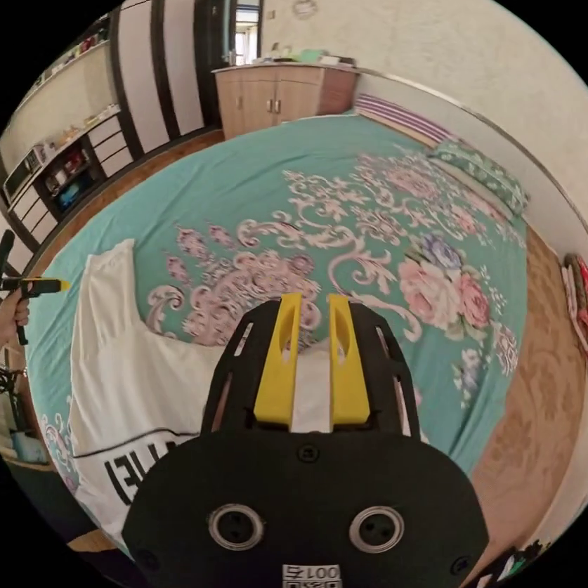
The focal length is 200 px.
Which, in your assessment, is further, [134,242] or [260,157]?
[260,157]

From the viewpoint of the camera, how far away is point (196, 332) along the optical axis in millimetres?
290

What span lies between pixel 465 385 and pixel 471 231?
484mm

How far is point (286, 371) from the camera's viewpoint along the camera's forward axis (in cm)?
7.3

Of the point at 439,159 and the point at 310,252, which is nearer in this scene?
the point at 310,252

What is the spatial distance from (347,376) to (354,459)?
0.033m

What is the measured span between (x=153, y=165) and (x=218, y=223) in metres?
2.344

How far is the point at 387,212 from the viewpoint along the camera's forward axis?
44.6 cm

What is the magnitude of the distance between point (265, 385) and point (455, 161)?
1.122m

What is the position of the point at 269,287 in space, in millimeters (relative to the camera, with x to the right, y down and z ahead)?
(-42, -11, 332)

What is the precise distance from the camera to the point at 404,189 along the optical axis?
0.515 m

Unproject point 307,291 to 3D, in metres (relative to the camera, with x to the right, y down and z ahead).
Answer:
(0.022, -0.004, 0.329)

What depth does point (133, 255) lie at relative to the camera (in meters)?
0.365

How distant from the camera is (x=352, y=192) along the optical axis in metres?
0.479

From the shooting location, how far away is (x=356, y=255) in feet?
1.223

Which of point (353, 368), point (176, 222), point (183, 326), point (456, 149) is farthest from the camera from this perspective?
point (456, 149)

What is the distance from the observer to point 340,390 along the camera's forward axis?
0.214 ft

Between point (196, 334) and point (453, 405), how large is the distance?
45.5 centimetres

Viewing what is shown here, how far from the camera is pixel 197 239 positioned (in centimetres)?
38.5

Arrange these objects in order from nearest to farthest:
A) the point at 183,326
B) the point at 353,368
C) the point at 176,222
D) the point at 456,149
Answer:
the point at 353,368 < the point at 183,326 < the point at 176,222 < the point at 456,149

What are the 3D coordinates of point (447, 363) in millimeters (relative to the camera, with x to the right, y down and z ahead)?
(274, 125, 275)

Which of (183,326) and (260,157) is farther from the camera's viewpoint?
(260,157)

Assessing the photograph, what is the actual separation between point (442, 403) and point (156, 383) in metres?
0.469
